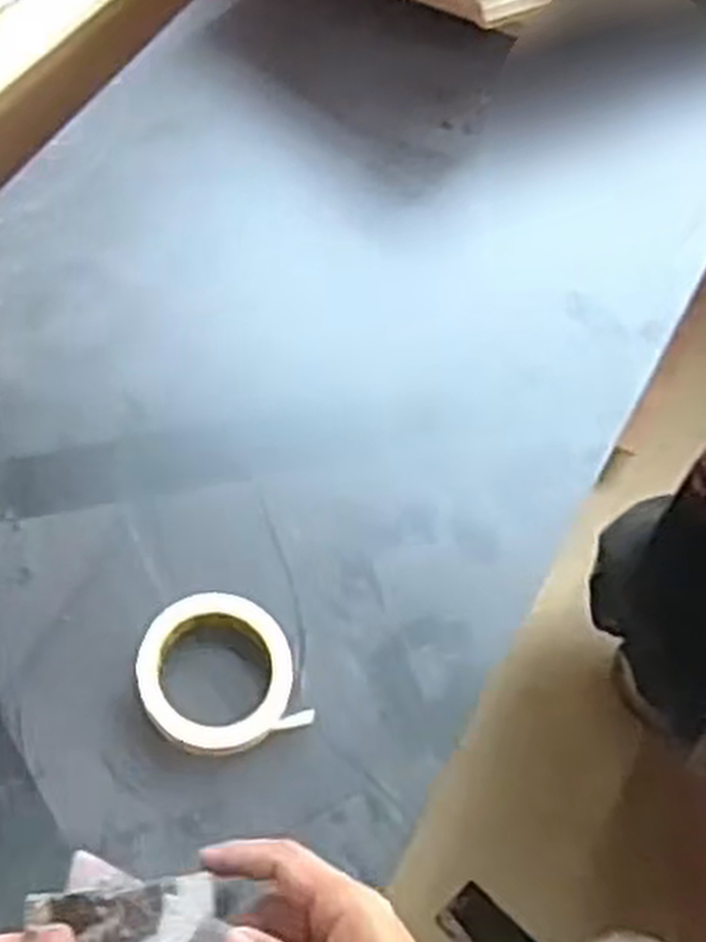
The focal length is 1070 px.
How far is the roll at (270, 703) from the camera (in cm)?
70.9
